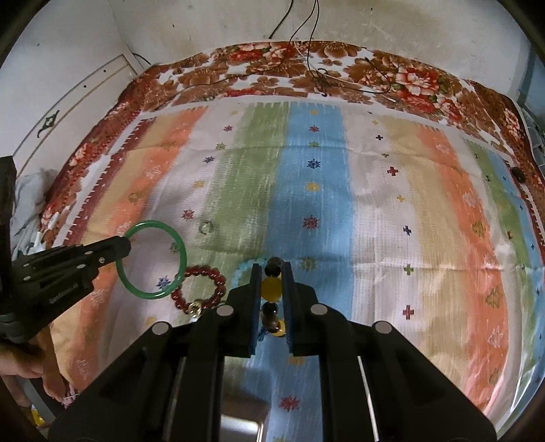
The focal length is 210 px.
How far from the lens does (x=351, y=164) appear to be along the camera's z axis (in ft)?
1.119

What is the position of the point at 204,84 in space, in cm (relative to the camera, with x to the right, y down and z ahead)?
(-23.8, -48.2, 59.8)

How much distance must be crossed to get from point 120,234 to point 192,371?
36.9 centimetres

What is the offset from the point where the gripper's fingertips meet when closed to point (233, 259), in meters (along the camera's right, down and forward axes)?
(-0.053, 0.016, 0.143)

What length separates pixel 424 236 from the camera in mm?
255

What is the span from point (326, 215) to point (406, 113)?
441mm

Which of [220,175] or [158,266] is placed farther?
[220,175]

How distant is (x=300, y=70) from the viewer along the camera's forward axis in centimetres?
57.9

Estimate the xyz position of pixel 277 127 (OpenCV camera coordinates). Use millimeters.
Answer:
(11, -199, 417)

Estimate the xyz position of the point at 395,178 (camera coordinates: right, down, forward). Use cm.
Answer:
(21.5, -7.3, 31.4)

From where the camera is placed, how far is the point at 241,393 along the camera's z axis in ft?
0.590

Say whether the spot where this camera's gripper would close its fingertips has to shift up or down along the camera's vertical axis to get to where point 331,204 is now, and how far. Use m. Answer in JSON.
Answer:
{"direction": "up", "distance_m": 0.060}

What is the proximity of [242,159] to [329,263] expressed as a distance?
23.8 centimetres

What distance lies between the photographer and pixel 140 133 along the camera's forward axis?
1.611 feet

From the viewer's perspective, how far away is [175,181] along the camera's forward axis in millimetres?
358

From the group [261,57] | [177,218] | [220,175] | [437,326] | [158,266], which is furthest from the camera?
[261,57]

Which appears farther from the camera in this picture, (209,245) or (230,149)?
(230,149)

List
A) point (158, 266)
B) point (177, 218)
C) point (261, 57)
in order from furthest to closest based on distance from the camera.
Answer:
point (261, 57)
point (177, 218)
point (158, 266)

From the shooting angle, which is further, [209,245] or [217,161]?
[217,161]

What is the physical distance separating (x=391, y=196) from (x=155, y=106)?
0.759 meters

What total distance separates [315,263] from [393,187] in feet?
0.622

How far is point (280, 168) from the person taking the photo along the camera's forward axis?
349mm

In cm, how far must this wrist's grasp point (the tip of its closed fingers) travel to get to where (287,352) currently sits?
13.8

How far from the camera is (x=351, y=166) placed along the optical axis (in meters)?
0.339

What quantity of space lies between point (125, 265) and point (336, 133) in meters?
0.468

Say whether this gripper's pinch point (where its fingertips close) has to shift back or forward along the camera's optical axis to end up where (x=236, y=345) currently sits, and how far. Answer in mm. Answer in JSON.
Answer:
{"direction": "back", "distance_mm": 68}

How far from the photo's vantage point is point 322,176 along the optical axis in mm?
330
